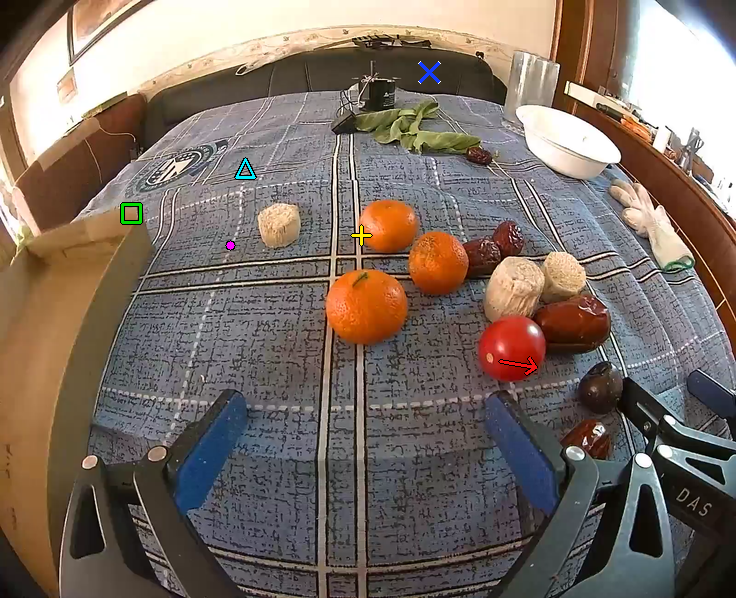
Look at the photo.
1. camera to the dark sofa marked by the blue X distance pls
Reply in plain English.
The depth of the dark sofa marked by the blue X is 85 cm.
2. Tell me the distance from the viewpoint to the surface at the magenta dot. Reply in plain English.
From the viewpoint of this photo, the surface at the magenta dot is 17 cm away.
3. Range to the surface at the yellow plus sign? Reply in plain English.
Measured from the camera, the surface at the yellow plus sign is 16 cm away.
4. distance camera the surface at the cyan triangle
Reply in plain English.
The distance from the camera to the surface at the cyan triangle is 24 cm.
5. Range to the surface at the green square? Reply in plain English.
The estimated depth of the surface at the green square from the camera is 15 cm.
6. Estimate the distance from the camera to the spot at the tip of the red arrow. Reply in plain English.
In camera coordinates, the spot at the tip of the red arrow has a depth of 10 cm.
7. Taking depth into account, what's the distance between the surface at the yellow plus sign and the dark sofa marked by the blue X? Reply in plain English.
In the real scene, the surface at the yellow plus sign and the dark sofa marked by the blue X are separated by 121 cm, point to point.
